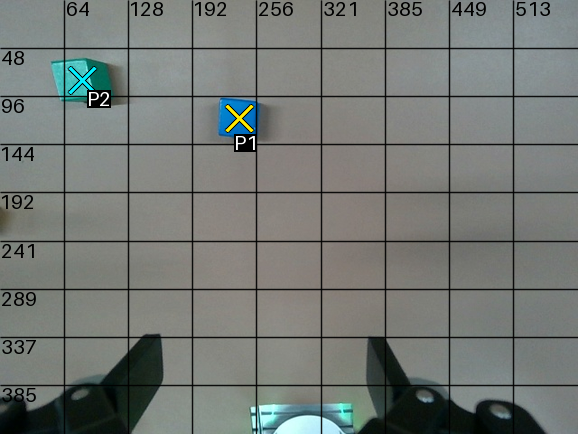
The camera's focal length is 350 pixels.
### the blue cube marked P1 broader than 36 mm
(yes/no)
Yes.

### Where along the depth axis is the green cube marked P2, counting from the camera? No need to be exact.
451 mm.

